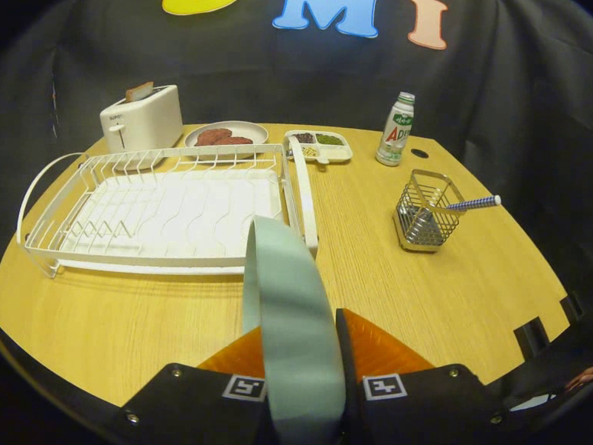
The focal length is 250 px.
### Give an estimate of the distance between pixel column 355, row 125 and the point at column 463, row 205. Give it in inches. Reply in plain English.
In the real scene, pixel column 355, row 125 and the point at column 463, row 205 are separated by 27.7 in, point to point.

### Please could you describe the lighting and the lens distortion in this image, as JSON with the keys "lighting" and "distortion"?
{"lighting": "bright enough to see the tabletop clearly, with dark surroundings", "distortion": "wide-angle, with curved edges and dark corners"}

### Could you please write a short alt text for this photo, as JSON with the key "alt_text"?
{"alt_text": "A gripper holds a pale green curved object over a wooden table with a white rack, a toaster, plates of food, a bottle and a small wire basket."}

### Work out how far the desk at column 436, row 297 is from the camera's viewpoint. Give it in inches. Reply in plain English.
The picture puts the desk at column 436, row 297 at a depth of 11.0 in.

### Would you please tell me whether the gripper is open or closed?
Closed around an object

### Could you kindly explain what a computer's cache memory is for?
Cache memory keeps frequently used data close to the processor so that it can be reached more quickly.

### Report the depth value at the dish rack at column 161, row 213. Give it in inches. Reply in plain English.
The distance from the camera to the dish rack at column 161, row 213 is 14.4 in.

### From the camera, how far is the point at column 463, row 205? Give it in inches. Reply in plain English.
The point at column 463, row 205 has a depth from the camera of 10.1 in.

